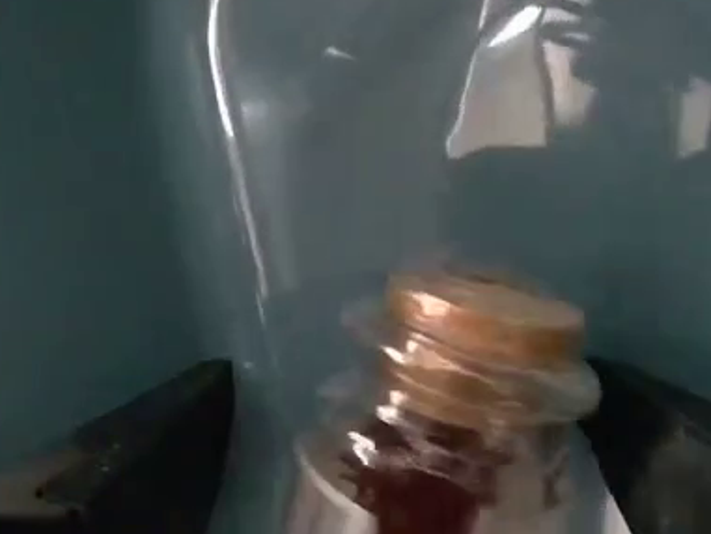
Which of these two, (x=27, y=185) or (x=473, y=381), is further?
(x=27, y=185)

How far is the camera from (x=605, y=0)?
9.3 centimetres

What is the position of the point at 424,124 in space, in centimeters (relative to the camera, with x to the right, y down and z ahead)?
(1.2, -2.4, 10.2)

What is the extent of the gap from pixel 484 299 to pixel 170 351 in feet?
0.195

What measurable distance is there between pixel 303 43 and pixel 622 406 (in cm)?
8.0

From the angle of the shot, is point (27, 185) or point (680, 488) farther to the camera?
point (27, 185)

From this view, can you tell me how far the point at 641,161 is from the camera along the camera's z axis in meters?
0.094

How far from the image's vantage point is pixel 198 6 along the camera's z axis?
0.109 meters

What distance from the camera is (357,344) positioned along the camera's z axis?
108mm

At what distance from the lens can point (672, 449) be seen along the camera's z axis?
81 mm

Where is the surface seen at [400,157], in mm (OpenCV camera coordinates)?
(8, -18, 103)

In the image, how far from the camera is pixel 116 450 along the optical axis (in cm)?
7.0

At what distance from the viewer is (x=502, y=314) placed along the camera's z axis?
0.271 feet

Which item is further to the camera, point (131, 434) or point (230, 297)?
point (230, 297)

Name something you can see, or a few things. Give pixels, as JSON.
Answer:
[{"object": "small glass jar", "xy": [445, 447]}]

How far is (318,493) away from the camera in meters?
0.086

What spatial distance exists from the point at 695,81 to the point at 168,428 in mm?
91

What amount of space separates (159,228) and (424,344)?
0.056 m
